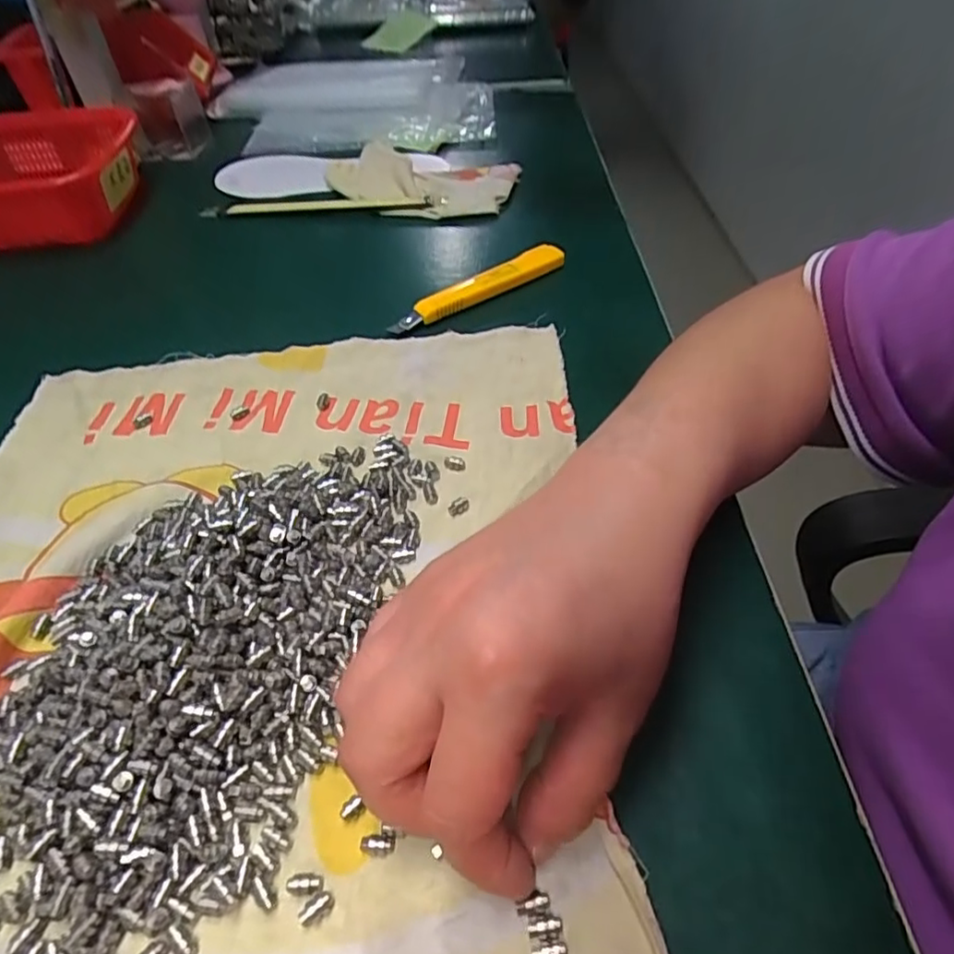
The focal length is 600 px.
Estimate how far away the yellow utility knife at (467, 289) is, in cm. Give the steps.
Edges: (387, 330), (562, 250)
Physical span across the view ≈ 12.6 cm
Apparent span = √((562 − 387)² + (330 − 250)²) = 192 px
Distance from the camera = focal length × physical span / apparent span = 600 × 12.6 / 192 = 39.4 cm
